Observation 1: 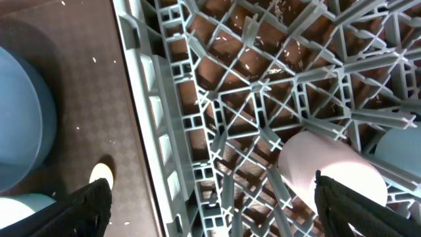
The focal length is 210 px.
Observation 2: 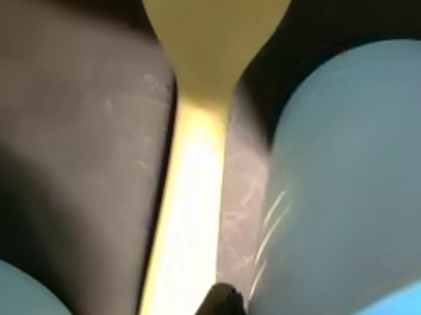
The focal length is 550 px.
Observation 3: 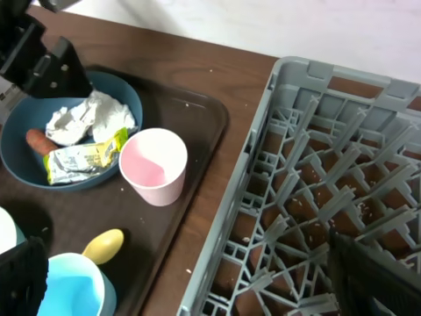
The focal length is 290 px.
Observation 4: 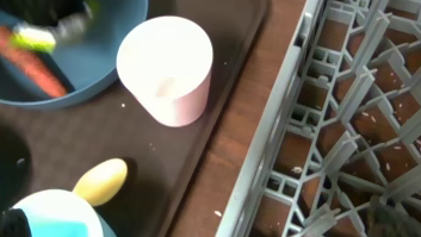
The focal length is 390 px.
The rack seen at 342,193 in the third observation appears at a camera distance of 11.5 inches.
